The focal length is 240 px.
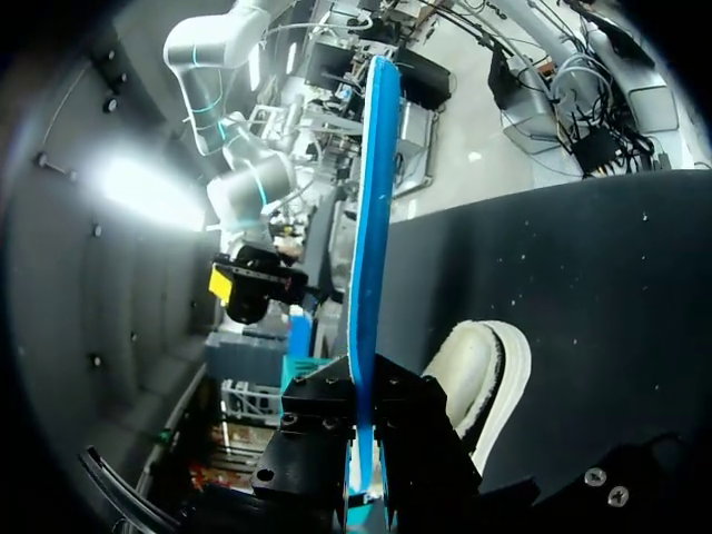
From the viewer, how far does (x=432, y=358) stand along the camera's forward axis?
28.0cm

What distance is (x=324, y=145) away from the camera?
3.238 m

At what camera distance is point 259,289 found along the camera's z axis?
29.8 centimetres

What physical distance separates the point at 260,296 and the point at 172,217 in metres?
2.446

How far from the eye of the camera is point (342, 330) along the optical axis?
671mm

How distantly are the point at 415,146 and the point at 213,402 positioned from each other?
5.266 metres

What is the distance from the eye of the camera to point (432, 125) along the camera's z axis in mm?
1649

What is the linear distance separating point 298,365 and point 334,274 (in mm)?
761

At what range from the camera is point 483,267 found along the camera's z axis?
0.229m

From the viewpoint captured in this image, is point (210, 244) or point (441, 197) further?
point (210, 244)

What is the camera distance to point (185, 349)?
3.530 meters

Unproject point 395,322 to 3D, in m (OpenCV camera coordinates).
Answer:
(0.055, 0.081, 0.390)

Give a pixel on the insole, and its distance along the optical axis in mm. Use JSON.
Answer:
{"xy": [373, 199], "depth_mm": 69}

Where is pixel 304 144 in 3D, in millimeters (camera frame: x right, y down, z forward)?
(-941, -2091, 3292)

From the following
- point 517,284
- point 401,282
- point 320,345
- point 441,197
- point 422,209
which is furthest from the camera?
point 422,209

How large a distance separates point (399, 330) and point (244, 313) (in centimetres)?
24.2

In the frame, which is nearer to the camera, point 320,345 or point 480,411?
point 480,411

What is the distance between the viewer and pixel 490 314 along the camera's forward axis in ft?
0.685
